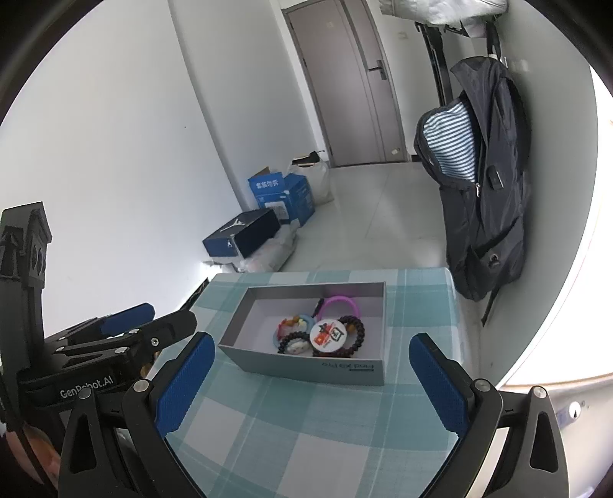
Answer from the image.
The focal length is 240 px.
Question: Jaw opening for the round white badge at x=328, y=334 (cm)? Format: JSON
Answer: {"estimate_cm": 4.2}

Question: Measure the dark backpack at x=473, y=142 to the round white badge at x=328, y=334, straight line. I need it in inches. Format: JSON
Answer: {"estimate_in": 15.1}

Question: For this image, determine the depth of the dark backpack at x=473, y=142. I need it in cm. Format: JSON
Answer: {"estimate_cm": 28.9}

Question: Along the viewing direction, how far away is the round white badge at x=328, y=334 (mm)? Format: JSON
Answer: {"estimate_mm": 260}

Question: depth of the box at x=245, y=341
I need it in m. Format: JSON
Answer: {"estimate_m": 0.290}

